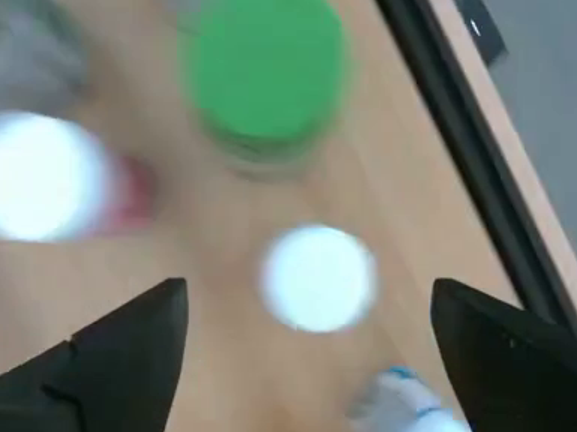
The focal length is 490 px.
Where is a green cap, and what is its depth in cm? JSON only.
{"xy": [266, 50], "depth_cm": 12.2}
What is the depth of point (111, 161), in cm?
15.5
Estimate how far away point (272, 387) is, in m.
0.21
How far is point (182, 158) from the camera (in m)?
0.22
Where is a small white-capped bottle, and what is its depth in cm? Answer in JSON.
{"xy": [316, 278], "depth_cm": 15.0}
